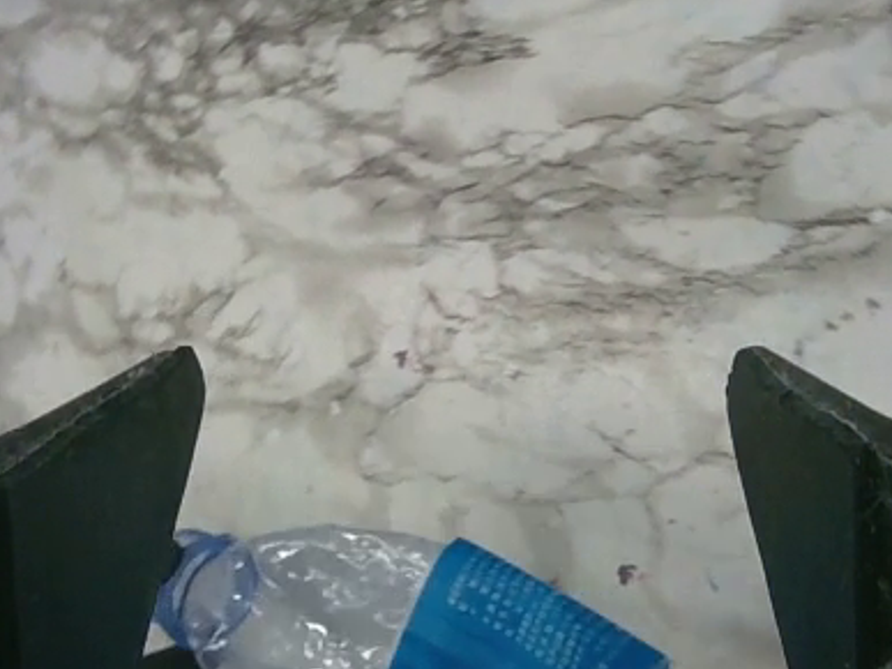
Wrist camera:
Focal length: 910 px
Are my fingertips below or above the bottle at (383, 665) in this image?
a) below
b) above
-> b) above
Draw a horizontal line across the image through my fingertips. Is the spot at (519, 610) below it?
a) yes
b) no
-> a) yes
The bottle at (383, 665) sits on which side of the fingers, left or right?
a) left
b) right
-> a) left
